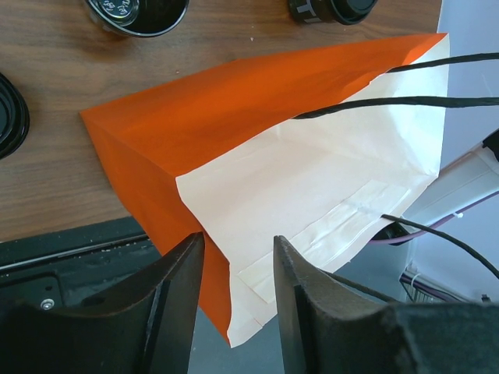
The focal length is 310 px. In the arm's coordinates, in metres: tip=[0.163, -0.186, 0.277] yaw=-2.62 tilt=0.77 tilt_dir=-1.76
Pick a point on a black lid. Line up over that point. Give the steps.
Black lid: at (14, 116)
Spot straight below the gripper: (124, 156)
Offset right in the picture ≈ -0.095 m
Offset up in the picture ≈ 0.051 m
Picture right, in the arm's axes = (cos(yaw), sin(yaw)) = (cos(-2.62), sin(-2.62)) = (-0.867, -0.498)
Picture up, in the arm's axes = (-sin(yaw), cos(yaw)) = (0.498, -0.867)
Move = offset right * picture right + offset up * picture up = -0.095 * (-0.867, -0.498) + 0.051 * (0.498, -0.867) = (0.108, 0.003) m
Goal = tip + move = (0.163, -0.186) + (0.108, 0.003) = (0.271, -0.183) m
Distance to move = sqrt(0.108^2 + 0.003^2) = 0.108 m
Lined up to begin with (within 0.02 m)? 0.108 >= 0.02, so no
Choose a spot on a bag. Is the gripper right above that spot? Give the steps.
Bag: at (203, 151)
Spot straight below the gripper: (124, 156)
Offset right in the picture ≈ -0.011 m (measured parallel to the ground, though from here the point appears right of the landing spot)
Offset up in the picture ≈ 0.042 m
Picture right, in the arm's axes = (cos(yaw), sin(yaw)) = (cos(-2.62), sin(-2.62)) = (-0.867, -0.498)
Picture up, in the arm's axes = (-sin(yaw), cos(yaw)) = (0.498, -0.867)
Move = offset right * picture right + offset up * picture up = -0.011 * (-0.867, -0.498) + 0.042 * (0.498, -0.867) = (0.030, -0.031) m
Goal = tip + move = (0.163, -0.186) + (0.030, -0.031) = (0.193, -0.217) m
Distance to move = sqrt(0.030^2 + (-0.031)^2) = 0.043 m
Lined up (within 0.02 m)? 0.043 >= 0.02, so no
